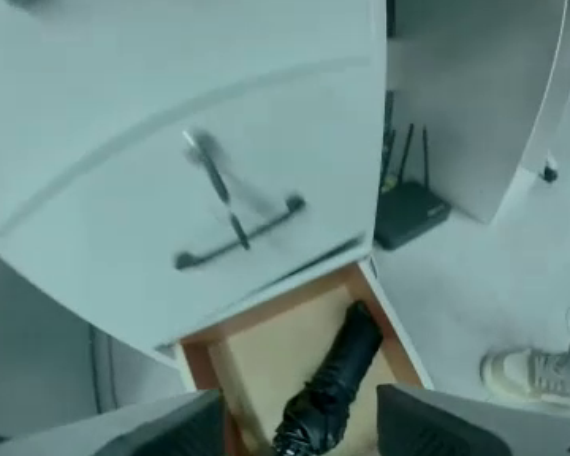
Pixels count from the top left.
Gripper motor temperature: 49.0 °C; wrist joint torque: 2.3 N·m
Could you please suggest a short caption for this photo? A robot gripper hovers near an open drawer holding a dark, wrapped item.
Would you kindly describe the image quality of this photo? The photo is somewhat blurry and has a cool, bluish-green tint.
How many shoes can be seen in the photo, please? One shoe is visible, at the right edge of the photo.
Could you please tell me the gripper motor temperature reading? The gripper motor temperature reading is 49.0 °C.
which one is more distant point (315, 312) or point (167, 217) Point (315, 312)
